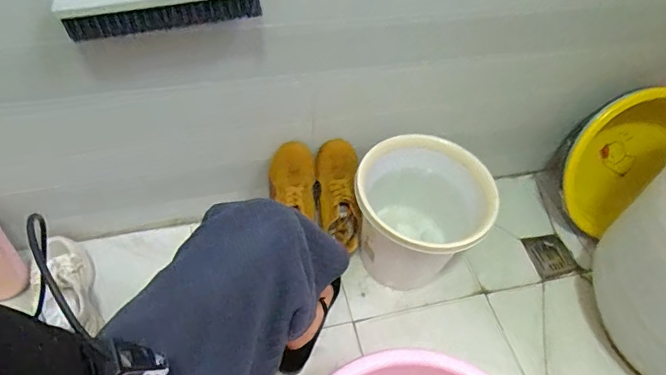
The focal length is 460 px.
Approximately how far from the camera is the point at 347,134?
0.947m

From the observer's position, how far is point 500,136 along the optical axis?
1.055 m

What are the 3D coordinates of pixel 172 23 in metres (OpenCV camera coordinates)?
(-0.209, -0.213, 0.594)

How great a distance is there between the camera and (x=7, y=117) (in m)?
0.681

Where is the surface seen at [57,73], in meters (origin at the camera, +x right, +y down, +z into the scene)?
(-0.384, -0.160, 0.636)

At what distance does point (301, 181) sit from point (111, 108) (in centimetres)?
34.7

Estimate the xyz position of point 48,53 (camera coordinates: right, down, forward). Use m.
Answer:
(-0.374, -0.176, 0.601)

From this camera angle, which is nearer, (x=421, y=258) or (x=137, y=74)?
(x=137, y=74)

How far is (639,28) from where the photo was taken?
0.858 meters

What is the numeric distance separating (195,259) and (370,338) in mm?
541

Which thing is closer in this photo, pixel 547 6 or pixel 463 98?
pixel 547 6

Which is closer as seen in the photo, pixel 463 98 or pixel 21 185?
pixel 21 185

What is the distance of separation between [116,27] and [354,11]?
336 mm

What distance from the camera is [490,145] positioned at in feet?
3.524

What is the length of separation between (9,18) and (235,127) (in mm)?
377

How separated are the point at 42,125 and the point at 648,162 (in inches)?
49.37

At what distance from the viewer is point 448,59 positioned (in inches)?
33.42

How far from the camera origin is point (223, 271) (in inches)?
17.91

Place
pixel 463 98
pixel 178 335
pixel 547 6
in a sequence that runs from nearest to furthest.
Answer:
pixel 178 335, pixel 547 6, pixel 463 98

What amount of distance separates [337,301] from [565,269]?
53.8 centimetres

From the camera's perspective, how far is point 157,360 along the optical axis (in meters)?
0.368

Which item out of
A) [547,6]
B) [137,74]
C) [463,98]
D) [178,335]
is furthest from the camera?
[463,98]

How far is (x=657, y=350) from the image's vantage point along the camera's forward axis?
810mm
